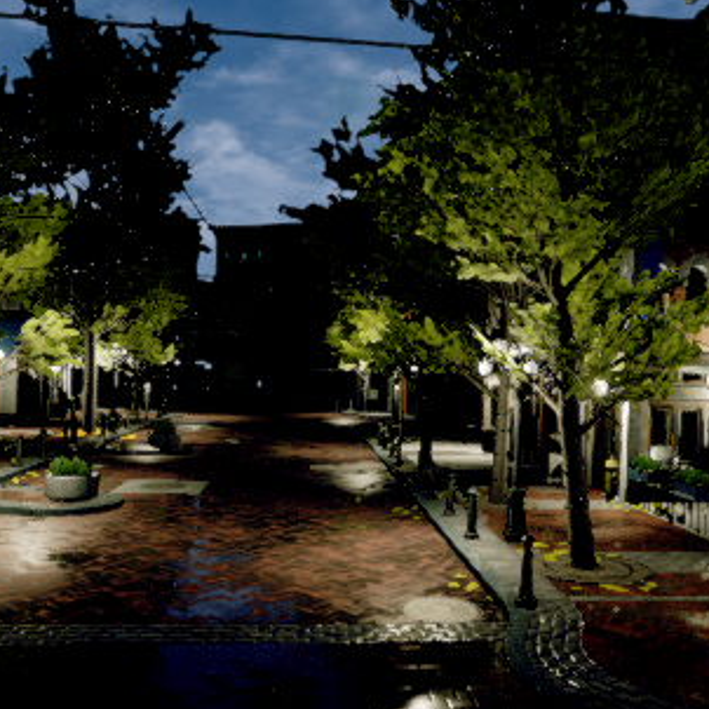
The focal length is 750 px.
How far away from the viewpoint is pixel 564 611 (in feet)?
29.3

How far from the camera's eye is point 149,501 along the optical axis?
16.5m

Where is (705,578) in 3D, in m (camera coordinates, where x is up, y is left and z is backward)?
(-3.27, -5.13, -10.64)

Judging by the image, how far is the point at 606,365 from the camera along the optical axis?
8900 mm

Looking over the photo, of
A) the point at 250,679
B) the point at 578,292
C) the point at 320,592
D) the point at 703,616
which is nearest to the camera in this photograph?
the point at 250,679

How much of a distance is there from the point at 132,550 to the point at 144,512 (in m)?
3.16

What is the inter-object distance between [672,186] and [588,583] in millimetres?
5499

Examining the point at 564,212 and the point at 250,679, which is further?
the point at 564,212

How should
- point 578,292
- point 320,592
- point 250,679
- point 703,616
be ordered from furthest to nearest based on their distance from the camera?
1. point 578,292
2. point 320,592
3. point 703,616
4. point 250,679

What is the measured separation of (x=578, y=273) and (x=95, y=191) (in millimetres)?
23496

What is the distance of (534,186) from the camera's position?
9.65 m

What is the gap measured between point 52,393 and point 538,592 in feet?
113

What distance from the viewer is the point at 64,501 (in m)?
15.2

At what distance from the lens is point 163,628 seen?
28.0ft

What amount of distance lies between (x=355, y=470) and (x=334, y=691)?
1542 cm

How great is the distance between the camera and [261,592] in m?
9.96

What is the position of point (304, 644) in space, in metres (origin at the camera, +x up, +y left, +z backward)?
(-3.15, 0.53, -8.08)

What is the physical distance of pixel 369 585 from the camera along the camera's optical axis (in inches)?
408

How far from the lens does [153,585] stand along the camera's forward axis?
10.2 m

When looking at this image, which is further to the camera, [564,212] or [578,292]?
[578,292]

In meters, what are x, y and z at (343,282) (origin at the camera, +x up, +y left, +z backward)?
(2.00, 0.24, -21.27)

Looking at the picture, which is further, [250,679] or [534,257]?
[534,257]

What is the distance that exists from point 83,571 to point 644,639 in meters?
7.58
